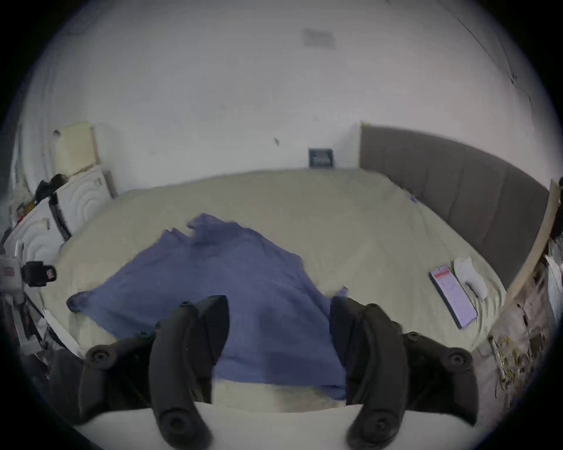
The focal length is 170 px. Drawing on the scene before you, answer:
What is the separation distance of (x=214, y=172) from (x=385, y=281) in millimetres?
1193

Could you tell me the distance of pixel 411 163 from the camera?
21.26 inches

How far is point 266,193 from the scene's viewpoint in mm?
684

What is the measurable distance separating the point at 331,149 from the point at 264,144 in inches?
18.79

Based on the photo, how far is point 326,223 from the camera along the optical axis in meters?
0.463

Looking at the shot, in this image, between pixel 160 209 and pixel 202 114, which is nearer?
pixel 160 209

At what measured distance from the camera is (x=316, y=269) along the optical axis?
1.107 feet

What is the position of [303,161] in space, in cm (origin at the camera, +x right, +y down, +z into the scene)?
(15.6, -45.4, 111.9)

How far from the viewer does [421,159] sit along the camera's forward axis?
0.476m

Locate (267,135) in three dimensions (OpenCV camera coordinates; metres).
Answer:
(-0.094, -0.600, 1.012)

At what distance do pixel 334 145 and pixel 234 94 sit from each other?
775 millimetres

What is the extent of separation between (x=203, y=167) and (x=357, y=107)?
1.191 m

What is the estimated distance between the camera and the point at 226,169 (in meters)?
1.108

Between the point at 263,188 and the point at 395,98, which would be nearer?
the point at 263,188

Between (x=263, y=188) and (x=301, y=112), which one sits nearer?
(x=263, y=188)

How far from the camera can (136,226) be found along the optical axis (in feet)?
1.663

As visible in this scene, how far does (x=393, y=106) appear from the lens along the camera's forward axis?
87.1cm
